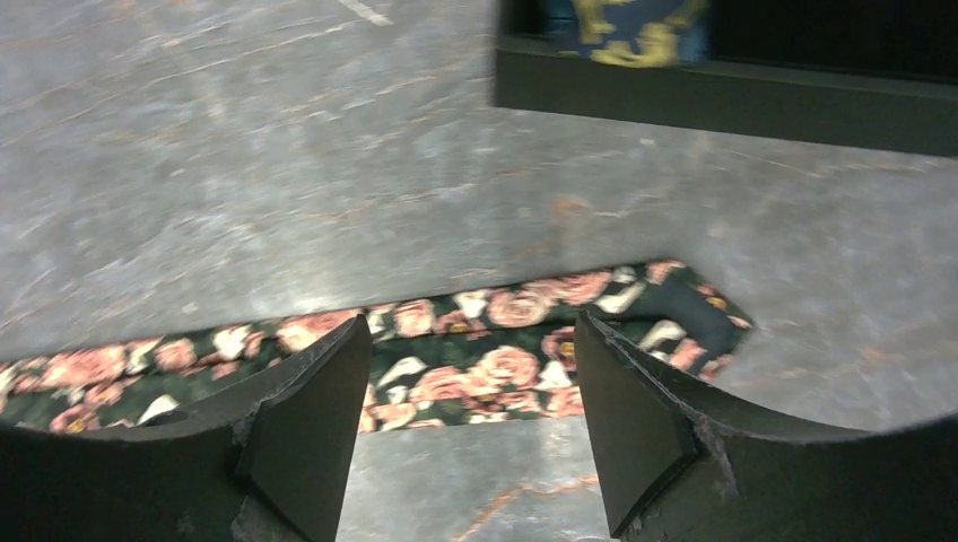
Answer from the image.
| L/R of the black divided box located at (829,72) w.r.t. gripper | right |
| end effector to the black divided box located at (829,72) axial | 8.4 centimetres |
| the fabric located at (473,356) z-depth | 25.4 centimetres |
